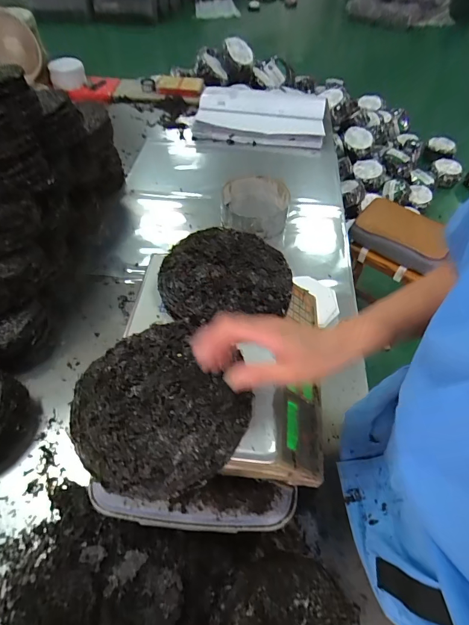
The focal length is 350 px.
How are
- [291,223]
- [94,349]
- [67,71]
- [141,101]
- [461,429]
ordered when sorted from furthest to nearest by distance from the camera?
[141,101]
[67,71]
[291,223]
[94,349]
[461,429]

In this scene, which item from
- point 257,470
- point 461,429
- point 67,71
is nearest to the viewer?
point 461,429

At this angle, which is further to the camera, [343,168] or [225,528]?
[343,168]

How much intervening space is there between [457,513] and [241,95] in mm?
1655

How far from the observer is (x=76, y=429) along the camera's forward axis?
1.262 feet

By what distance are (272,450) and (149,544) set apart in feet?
0.982

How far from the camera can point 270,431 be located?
43.2 cm

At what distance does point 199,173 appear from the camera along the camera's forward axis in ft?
4.261

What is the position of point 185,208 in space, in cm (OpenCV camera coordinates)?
(-15.6, -33.2, 110.3)

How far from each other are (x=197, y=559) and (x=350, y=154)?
2125 mm

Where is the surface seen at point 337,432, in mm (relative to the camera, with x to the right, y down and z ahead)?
(208, 242, 699)

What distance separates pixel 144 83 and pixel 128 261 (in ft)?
3.312

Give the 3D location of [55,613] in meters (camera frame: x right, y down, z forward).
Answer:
(-0.263, 0.442, 0.510)

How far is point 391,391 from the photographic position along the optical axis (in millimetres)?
498

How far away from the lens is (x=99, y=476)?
0.364 metres

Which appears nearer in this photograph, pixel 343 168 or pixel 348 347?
pixel 348 347

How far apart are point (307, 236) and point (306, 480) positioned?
0.836 m

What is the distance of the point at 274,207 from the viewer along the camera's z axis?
1195mm

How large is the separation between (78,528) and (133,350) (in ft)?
1.212

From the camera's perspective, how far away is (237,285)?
52.9cm

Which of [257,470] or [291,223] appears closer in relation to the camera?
[257,470]

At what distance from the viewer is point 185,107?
1506 mm

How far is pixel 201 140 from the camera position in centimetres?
135.3
